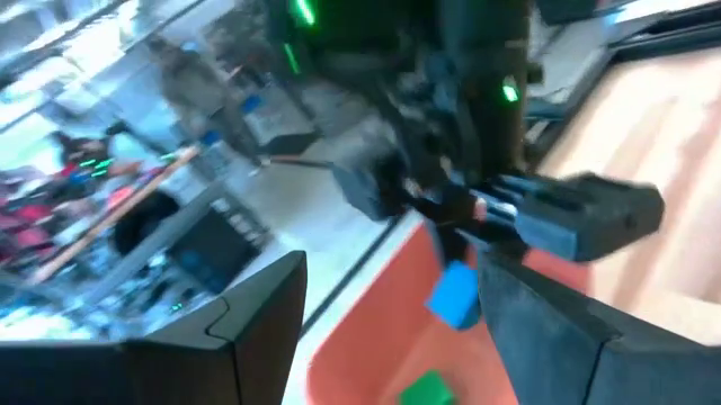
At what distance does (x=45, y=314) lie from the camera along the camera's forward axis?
2463 mm

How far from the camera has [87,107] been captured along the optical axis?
10.943ft

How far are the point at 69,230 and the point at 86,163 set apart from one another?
75.8 centimetres

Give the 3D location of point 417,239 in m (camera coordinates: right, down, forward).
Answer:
(0.049, 0.030, 0.327)

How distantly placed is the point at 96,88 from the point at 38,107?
470 millimetres

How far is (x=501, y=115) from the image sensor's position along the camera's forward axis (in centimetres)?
18.6

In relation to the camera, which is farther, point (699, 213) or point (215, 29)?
point (215, 29)

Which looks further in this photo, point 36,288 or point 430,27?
point 36,288

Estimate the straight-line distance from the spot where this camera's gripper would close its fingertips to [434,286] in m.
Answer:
0.244

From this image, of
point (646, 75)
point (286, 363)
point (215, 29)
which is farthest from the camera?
point (215, 29)

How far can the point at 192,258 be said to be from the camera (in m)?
2.631

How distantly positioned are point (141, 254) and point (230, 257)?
2.048 ft

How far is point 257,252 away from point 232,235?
234 mm

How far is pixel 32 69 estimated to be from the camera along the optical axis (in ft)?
10.271

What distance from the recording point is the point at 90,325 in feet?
8.495

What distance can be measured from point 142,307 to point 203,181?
1154mm

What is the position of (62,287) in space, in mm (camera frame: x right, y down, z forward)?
(-2076, 564, 2495)

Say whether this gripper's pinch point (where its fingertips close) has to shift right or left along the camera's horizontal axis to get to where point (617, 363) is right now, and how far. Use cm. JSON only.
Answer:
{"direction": "right", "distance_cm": 3.0}

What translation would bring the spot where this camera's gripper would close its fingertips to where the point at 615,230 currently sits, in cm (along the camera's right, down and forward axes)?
(9.0, -1.0, 3.4)

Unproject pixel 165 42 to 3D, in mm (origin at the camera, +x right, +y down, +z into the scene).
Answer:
(-1978, -1640, 3615)

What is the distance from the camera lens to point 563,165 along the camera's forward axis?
401 mm

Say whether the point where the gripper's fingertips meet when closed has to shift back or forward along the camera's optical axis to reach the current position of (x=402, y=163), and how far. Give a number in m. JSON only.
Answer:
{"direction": "forward", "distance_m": 0.071}

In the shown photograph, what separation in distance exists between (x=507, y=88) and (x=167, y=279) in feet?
10.272

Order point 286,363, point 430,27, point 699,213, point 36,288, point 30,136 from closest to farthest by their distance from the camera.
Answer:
point 286,363 < point 430,27 < point 699,213 < point 36,288 < point 30,136

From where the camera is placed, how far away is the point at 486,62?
17.4 centimetres

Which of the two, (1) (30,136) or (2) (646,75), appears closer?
(2) (646,75)

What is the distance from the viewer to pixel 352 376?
29.9cm
